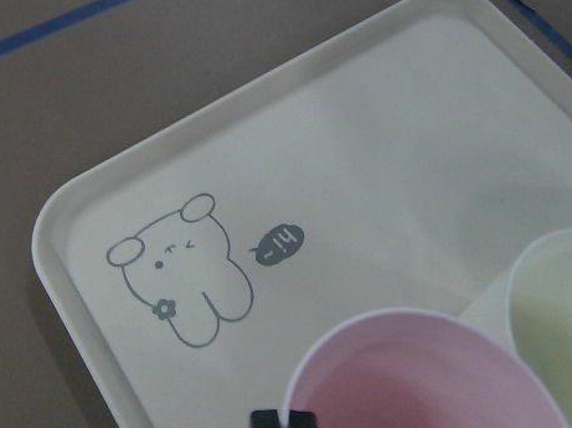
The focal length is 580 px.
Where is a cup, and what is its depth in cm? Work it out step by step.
Position in the image: (392, 369)
Opposite edges: (297, 368), (527, 368)
Size in pixels = 527 - 297 = 230 px
True size ≈ 6.8 cm
Distance from the camera = focal length * true size / size in pixels = 580 * 6.8 / 230 = 17.1 cm
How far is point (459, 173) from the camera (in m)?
0.344
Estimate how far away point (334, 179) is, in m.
0.332
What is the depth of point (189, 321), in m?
0.283
